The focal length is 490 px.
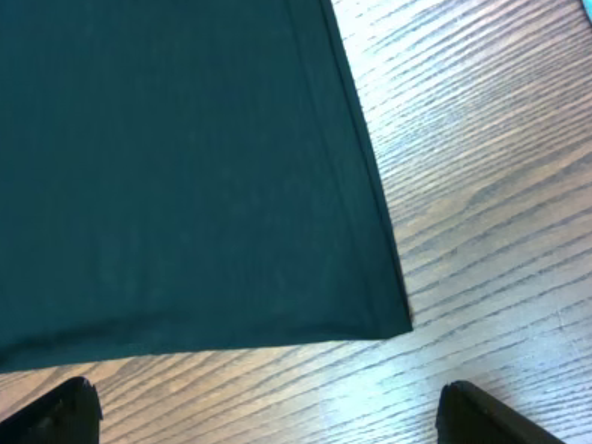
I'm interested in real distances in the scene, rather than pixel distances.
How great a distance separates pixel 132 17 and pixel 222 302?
17.9cm

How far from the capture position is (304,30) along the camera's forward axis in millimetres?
261

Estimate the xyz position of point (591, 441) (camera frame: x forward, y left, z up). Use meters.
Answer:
(0.272, -0.161, -0.120)

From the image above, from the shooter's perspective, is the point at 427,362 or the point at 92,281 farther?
the point at 92,281

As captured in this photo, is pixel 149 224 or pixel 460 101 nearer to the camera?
pixel 460 101

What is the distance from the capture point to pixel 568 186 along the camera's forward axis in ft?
0.82

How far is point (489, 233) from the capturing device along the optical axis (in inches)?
10.33

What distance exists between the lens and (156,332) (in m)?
0.32

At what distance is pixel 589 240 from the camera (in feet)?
0.83

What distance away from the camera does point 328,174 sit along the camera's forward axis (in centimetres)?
27.4

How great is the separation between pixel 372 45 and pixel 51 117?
20.5cm

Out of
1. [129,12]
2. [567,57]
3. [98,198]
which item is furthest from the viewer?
[98,198]

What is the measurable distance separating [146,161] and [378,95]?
14.4 cm

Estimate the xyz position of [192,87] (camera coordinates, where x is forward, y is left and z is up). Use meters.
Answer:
(0.281, 0.060, 0.078)

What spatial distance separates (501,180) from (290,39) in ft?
0.44

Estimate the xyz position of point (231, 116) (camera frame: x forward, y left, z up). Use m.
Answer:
(0.279, 0.037, 0.061)

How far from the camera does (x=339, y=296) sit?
11.30 inches

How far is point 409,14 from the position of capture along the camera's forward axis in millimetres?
249

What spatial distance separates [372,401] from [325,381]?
30 mm

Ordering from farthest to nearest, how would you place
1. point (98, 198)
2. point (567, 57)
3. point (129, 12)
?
1. point (98, 198)
2. point (129, 12)
3. point (567, 57)

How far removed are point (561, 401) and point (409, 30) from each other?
21.4 cm

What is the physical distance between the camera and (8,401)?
1.200 feet
